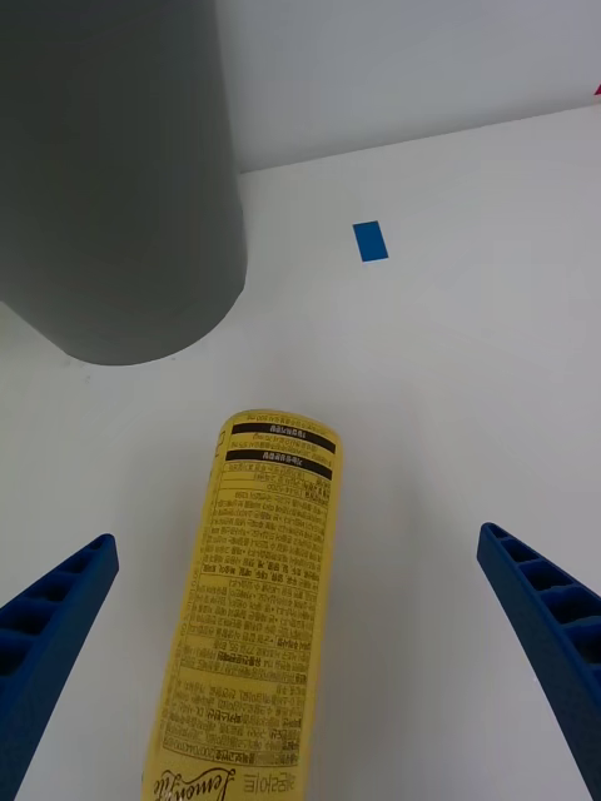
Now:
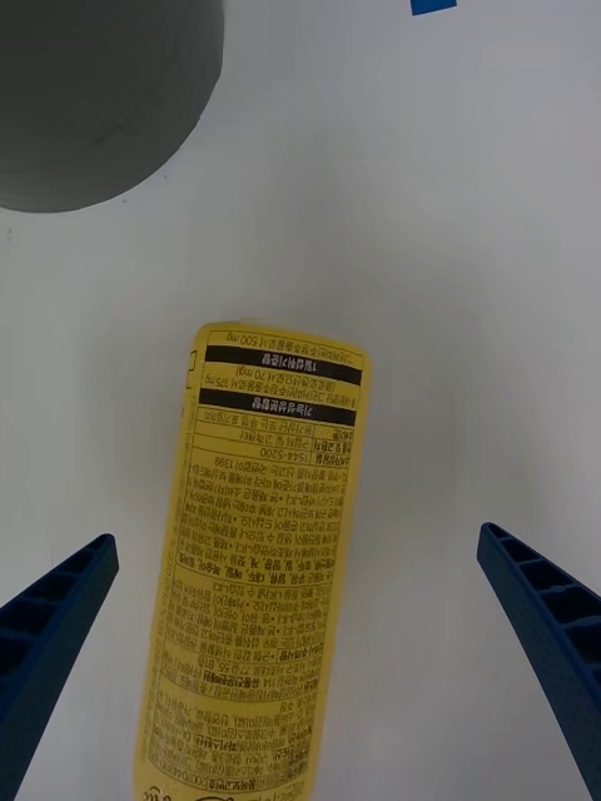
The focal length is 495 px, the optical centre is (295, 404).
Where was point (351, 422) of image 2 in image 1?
[328, 476]
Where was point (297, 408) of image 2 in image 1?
[292, 459]
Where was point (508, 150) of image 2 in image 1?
[429, 330]
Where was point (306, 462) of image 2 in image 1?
[298, 495]
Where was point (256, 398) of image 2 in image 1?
[265, 452]
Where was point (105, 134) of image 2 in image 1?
[172, 313]
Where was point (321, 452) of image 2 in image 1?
[308, 491]
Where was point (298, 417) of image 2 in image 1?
[293, 465]
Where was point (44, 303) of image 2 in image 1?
[106, 423]
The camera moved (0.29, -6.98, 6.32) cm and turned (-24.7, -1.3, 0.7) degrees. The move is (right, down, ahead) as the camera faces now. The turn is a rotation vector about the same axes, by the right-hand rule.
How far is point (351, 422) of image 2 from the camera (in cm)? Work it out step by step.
Match in image 1: (328, 476)
Lens distortion: small
Without the rotation = (328, 476) rotated by (24.7, 1.3, -0.7) degrees = (340, 258)
Disparity in y = 258 − 422 = -164 px
Pixels from centre = 258 − 404 = -146 px
Depth = (focal length × move down − pixels from centre × move ahead) ÷ disparity = (495 × (-6.98) − (-146) × 6.32) ÷ (-164) = (-3455.1 − (-922.72)) ÷ (-164) = -2532.38 ÷ (-164) = 15.4 cm
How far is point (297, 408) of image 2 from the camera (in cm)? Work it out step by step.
Match in image 1: (292, 459)
Lens distortion: small
Without the rotation = (292, 459) rotated by (24.7, 1.3, -0.7) degrees = (303, 240)
Disparity in y = 240 − 408 = -168 px
Pixels from centre = 240 − 404 = -164 px
Depth = (focal length × move down − pixels from centre × move ahead) ÷ disparity = (495 × (-6.98) − (-164) × 6.32) ÷ (-168) = (-3455.1 − (-1036.48)) ÷ (-168) = -2418.62 ÷ (-168) = 14.4 cm
